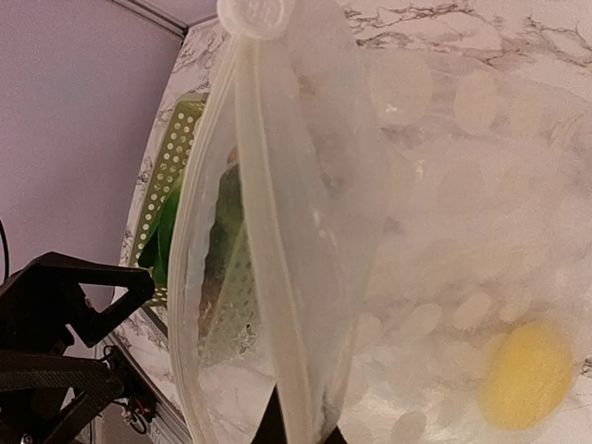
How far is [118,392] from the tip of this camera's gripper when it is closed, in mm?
67

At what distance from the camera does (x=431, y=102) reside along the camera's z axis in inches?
10.90

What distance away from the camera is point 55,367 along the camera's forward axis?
0.087 meters

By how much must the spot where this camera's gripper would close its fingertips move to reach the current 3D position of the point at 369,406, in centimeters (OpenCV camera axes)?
(7.9, 13.2, 17.7)

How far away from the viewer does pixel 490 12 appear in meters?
0.239

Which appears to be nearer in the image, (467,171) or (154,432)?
(467,171)

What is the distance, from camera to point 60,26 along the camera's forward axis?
45.6cm

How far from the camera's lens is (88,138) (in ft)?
1.895

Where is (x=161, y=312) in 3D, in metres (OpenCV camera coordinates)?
(-0.213, 0.155, 0.493)

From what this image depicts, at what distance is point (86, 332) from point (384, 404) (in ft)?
0.863

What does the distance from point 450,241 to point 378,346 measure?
11.7 centimetres

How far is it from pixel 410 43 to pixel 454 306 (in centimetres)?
27.3

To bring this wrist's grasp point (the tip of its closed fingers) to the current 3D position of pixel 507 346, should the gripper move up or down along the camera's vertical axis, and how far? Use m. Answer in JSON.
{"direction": "down", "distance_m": 0.053}

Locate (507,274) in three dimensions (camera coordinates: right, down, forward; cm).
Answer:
(18.1, 4.5, 21.8)

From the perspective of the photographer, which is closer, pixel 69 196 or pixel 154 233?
pixel 154 233

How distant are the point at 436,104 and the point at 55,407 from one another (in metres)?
0.378

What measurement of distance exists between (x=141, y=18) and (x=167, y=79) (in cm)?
17.1

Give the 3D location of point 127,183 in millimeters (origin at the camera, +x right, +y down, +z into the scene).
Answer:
(-374, -84, 674)

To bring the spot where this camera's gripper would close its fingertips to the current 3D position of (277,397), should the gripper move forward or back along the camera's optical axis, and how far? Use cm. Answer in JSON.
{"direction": "back", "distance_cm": 2.0}

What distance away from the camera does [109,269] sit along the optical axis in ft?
0.525

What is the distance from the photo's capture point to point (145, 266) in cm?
41.5

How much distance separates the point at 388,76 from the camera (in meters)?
0.307

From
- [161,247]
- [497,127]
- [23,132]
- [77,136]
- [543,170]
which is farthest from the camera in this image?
[77,136]

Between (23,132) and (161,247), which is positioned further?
(23,132)

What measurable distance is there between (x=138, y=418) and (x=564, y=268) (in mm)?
712

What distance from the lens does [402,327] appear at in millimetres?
267

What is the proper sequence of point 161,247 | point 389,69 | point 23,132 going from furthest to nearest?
point 23,132, point 161,247, point 389,69
